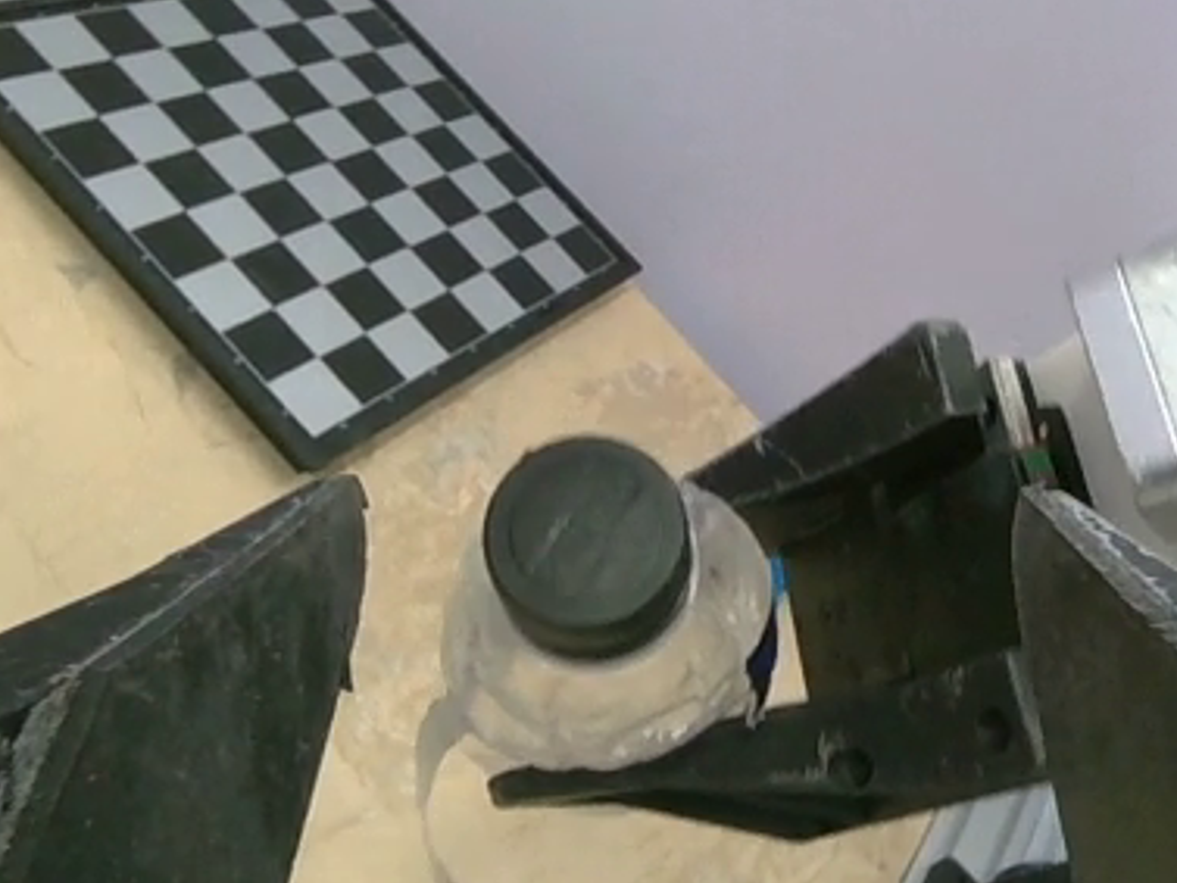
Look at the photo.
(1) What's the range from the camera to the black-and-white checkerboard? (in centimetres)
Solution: 68.6 cm.
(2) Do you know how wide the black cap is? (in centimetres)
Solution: 2.9 cm.
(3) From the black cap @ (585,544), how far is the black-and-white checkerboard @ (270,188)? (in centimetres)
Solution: 57.9 cm.
